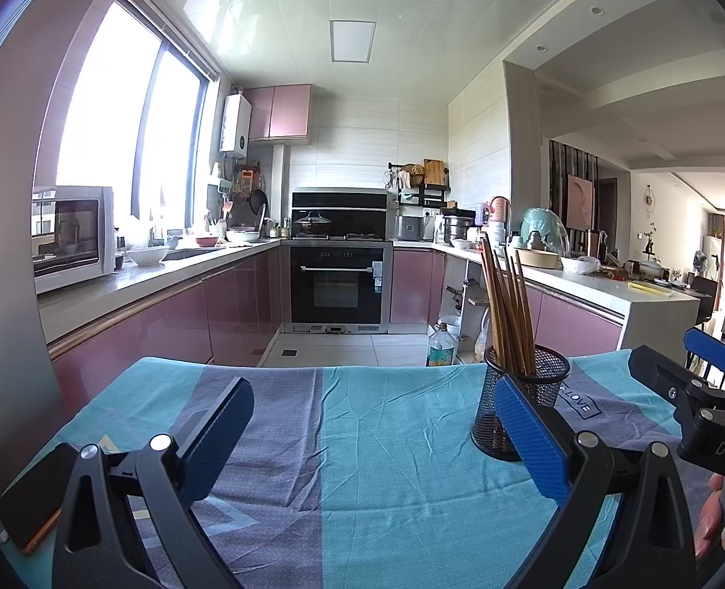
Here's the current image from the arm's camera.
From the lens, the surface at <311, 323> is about 2.59 m away.
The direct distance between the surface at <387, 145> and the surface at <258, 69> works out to 1.51 m.
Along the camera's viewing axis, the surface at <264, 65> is 1.85 m out.
